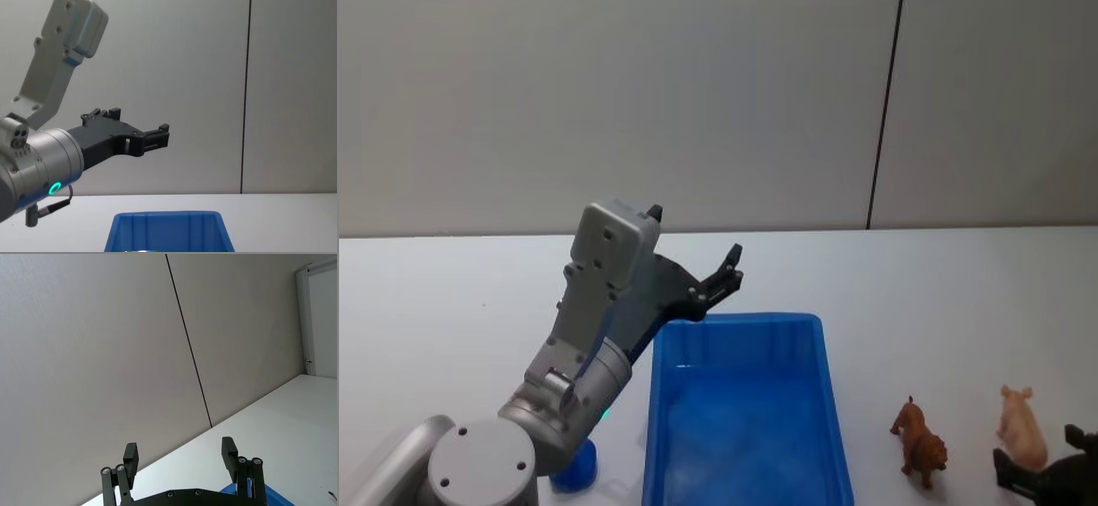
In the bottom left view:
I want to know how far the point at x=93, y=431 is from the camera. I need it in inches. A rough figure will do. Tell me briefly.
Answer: The point at x=93, y=431 sits 18 in from the camera.
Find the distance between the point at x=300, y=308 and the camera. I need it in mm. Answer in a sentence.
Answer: Relative to the camera, the point at x=300, y=308 sits at a depth of 669 mm.
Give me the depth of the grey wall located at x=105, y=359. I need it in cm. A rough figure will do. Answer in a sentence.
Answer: The distance from the camera to the grey wall located at x=105, y=359 is 45 cm.
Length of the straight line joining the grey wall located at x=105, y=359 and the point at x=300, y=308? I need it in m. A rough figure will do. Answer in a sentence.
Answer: As the crow flies, the grey wall located at x=105, y=359 to the point at x=300, y=308 is 0.63 m.
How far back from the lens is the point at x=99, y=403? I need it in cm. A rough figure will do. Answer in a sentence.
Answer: The range from the camera to the point at x=99, y=403 is 46 cm.
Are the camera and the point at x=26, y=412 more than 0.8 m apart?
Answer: No.
